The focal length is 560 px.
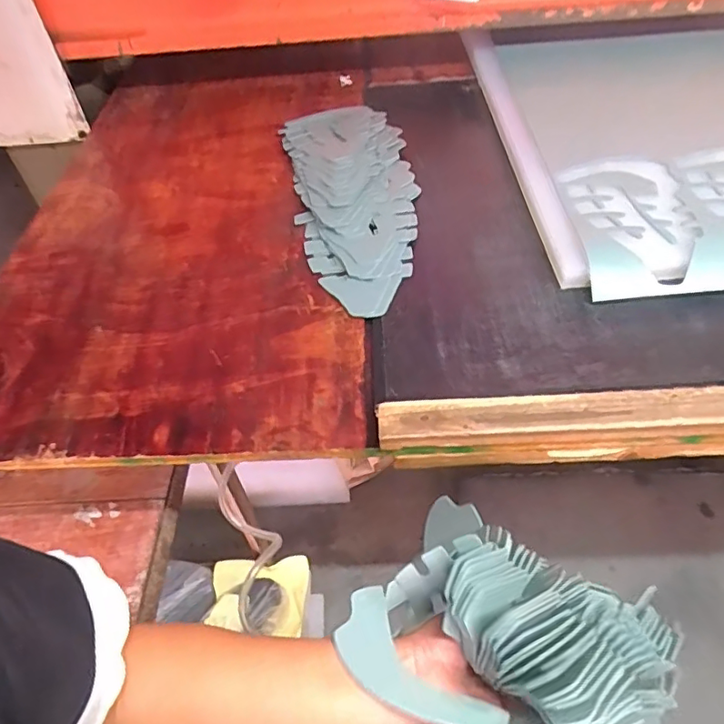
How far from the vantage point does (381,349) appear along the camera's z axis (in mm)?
521

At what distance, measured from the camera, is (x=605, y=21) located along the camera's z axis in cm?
76.4

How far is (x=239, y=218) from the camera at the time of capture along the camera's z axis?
66.7 centimetres

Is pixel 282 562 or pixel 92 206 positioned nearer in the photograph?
pixel 92 206

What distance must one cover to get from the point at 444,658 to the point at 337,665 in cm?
7.4

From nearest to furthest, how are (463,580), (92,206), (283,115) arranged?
(463,580) → (92,206) → (283,115)

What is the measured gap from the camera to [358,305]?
1.812 ft

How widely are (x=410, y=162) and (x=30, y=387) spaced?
486 mm

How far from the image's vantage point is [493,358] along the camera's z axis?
50.3 cm

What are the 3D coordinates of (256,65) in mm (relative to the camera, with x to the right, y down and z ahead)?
(-157, -437, 828)

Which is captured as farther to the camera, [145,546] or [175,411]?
[145,546]

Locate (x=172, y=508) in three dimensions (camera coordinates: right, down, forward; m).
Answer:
(-0.228, 0.176, 0.672)

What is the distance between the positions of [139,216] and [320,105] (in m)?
0.316

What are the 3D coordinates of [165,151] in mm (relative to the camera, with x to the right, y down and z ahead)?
(-278, -298, 792)

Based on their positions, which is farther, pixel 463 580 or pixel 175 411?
pixel 175 411

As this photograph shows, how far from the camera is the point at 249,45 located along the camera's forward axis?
781 mm

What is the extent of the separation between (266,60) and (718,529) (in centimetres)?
131.1

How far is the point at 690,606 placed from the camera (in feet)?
4.015

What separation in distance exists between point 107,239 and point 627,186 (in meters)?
0.586

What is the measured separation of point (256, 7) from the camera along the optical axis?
73.5 cm

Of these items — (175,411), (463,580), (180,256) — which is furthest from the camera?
(180,256)

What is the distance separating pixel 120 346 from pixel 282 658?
13.27 inches

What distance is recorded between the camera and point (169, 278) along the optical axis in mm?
602
